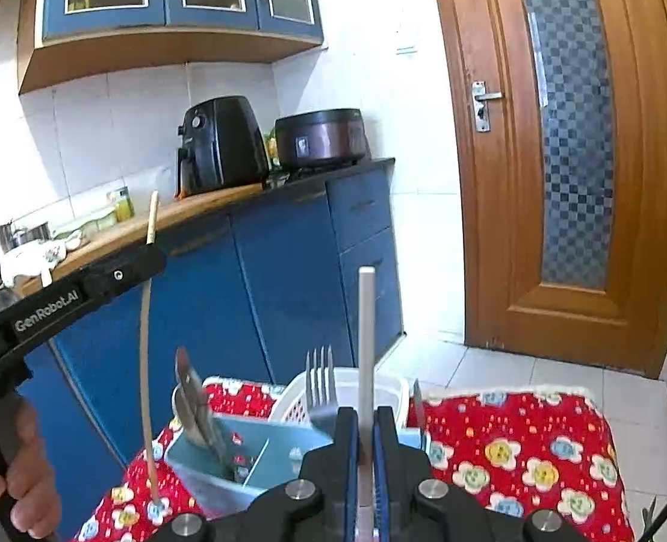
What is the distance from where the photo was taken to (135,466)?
396mm

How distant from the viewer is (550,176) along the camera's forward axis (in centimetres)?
105.2

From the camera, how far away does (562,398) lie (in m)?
0.364

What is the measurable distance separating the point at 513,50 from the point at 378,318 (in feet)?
3.690

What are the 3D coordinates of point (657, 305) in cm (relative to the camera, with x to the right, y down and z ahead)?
(113.3, 7.2, 92.5)

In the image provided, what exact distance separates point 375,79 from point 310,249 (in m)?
0.750

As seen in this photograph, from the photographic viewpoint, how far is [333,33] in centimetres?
129.1

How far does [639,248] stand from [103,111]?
180.2cm

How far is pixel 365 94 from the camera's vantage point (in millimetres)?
1336

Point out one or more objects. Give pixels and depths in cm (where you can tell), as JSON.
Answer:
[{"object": "grey chopstick", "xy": [365, 327]}, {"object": "red-clothed bench", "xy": [530, 459], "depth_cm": 30.7}]

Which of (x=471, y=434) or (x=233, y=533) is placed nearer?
(x=233, y=533)

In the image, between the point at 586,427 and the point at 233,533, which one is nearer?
the point at 233,533

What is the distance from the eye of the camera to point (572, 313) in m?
1.146

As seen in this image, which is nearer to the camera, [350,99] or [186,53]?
[186,53]

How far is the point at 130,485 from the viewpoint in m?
0.360

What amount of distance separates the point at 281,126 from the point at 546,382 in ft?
4.376

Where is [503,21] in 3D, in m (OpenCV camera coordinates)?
(0.525, -0.854, 0.922)

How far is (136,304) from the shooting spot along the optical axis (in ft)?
2.108
